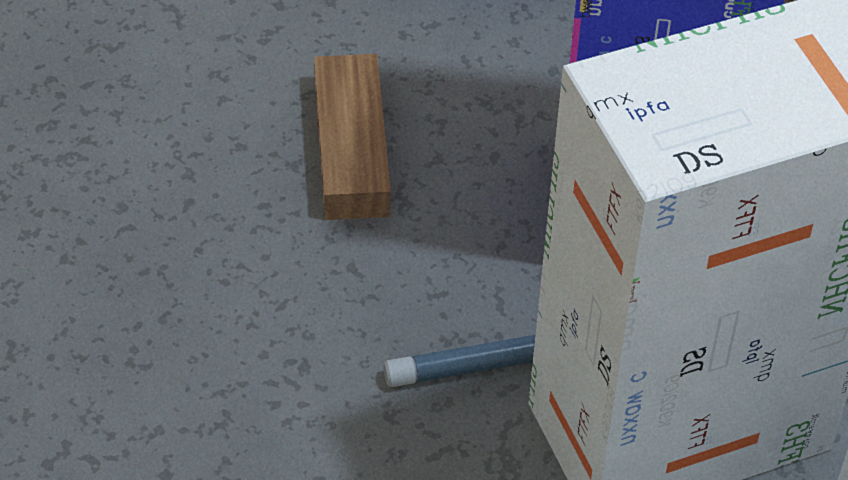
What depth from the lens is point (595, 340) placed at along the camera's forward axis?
0.686 metres

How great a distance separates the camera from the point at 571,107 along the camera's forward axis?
645 millimetres

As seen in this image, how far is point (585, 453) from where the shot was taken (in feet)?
2.400

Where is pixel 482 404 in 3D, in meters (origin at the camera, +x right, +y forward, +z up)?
(0.022, 0.782, -0.061)

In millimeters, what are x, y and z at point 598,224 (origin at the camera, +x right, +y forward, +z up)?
(54, 652, 5)

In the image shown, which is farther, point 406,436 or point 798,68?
point 406,436

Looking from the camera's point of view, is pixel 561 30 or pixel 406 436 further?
pixel 561 30

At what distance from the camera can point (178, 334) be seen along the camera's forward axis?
31.48 inches

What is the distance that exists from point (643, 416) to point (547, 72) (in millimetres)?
231

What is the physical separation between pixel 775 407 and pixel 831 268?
0.075 m

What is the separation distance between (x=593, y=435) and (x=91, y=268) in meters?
0.220

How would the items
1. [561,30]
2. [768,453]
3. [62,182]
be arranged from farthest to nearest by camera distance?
[561,30] > [62,182] > [768,453]

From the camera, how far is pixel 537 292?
816 millimetres

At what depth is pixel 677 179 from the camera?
0.613 metres

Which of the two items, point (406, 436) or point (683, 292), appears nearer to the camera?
point (683, 292)

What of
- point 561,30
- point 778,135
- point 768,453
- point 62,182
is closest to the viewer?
point 778,135

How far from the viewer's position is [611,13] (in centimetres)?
71.5

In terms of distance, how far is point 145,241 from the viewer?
0.828 metres

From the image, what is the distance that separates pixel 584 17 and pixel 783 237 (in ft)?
0.379

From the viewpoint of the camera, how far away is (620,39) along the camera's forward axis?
724 mm

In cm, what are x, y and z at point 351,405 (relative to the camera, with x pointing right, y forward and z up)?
(-2.7, 78.0, -6.1)

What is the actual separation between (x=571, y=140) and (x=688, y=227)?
0.051 meters

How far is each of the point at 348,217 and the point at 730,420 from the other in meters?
0.189
